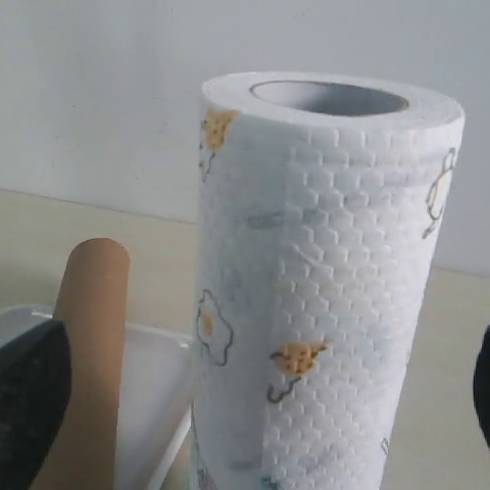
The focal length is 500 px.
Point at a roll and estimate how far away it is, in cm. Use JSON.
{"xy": [327, 168], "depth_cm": 12.5}
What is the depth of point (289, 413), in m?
0.158
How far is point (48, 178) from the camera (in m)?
0.640
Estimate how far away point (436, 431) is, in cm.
35.2
